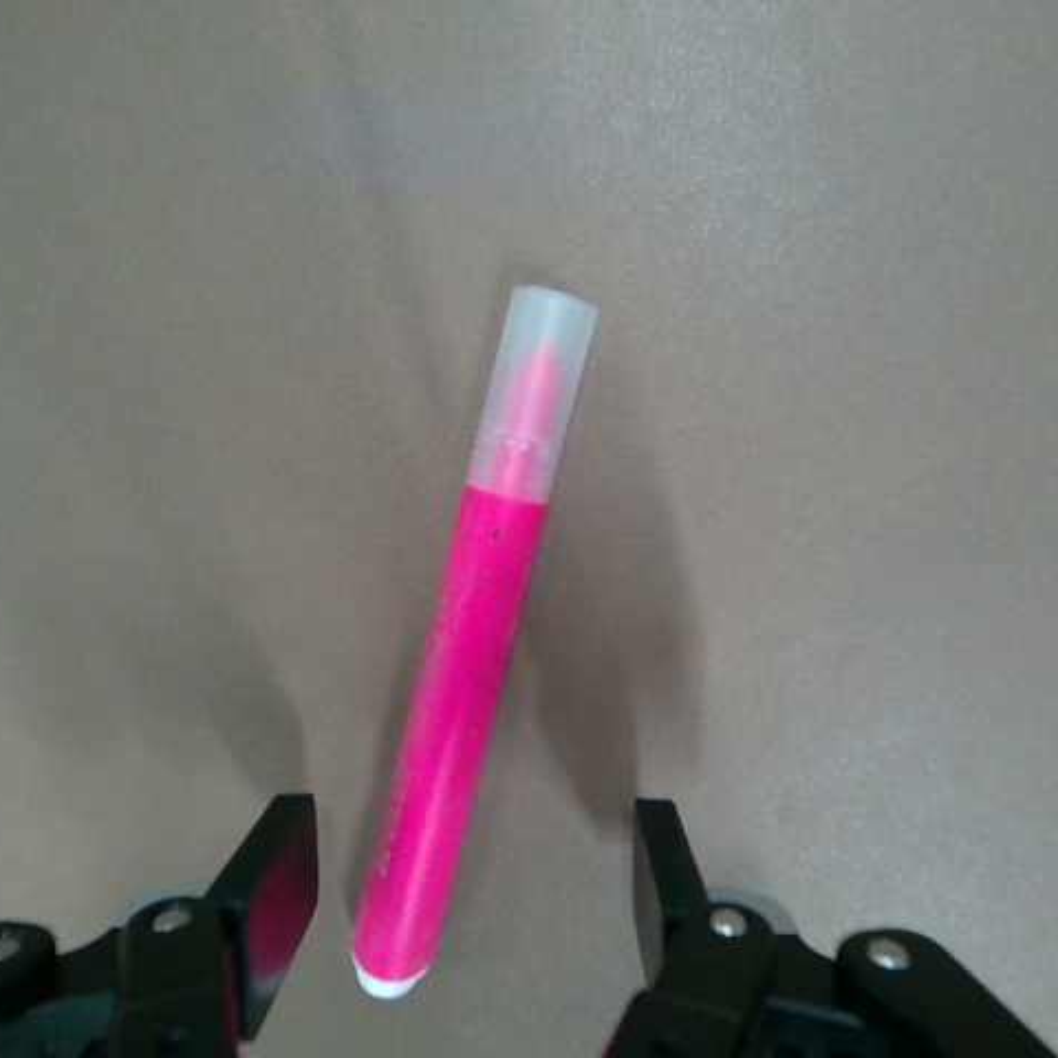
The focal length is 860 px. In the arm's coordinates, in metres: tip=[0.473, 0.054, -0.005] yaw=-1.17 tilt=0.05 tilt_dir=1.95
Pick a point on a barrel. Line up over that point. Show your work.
Barrel: at (459, 706)
Spot straight below the gripper: (481, 837)
Error right in the picture ≈ -0.002 m
Error up in the picture ≈ 0.031 m
Picture right, in the arm's axes = (cos(yaw), sin(yaw)) = (cos(-1.17), sin(-1.17)) = (0.390, -0.921)
Picture up, in the arm's axes = (-sin(yaw), cos(yaw)) = (0.921, 0.390)
Move = error right × picture right + error up × picture up = -0.002 × (0.390, -0.921) + 0.031 × (0.921, 0.390) = (0.028, 0.014) m
Target = tip + move = (0.473, 0.054) + (0.028, 0.014) = (0.501, 0.068) m
Length of the move = √(0.028² + 0.014²) = 0.031 m
Already lined up (within 0.02 m)? 0.031 ≥ 0.02, so no
